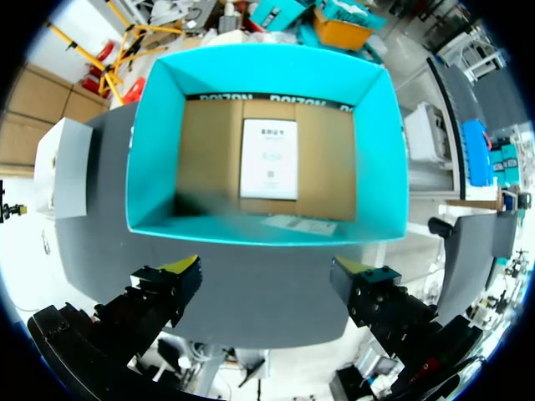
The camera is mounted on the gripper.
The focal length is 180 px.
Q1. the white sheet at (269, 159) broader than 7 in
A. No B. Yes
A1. A

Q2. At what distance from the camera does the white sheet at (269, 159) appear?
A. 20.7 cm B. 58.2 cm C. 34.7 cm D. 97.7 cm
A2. C

